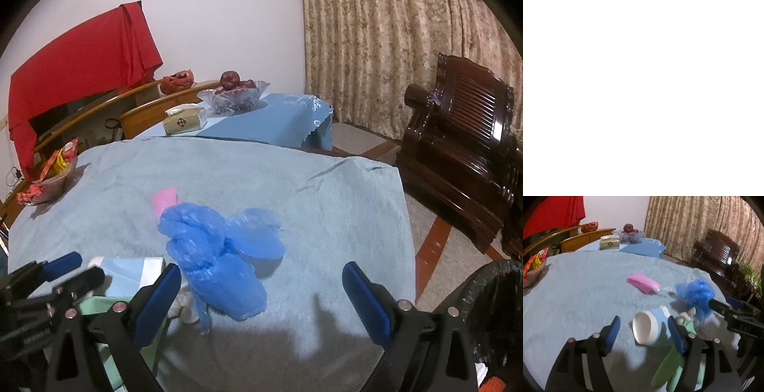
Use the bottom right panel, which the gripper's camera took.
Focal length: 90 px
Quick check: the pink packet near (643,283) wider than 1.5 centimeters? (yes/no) yes
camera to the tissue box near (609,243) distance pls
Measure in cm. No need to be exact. 43
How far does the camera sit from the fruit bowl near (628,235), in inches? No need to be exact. 20
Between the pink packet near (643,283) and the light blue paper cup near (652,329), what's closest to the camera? light blue paper cup
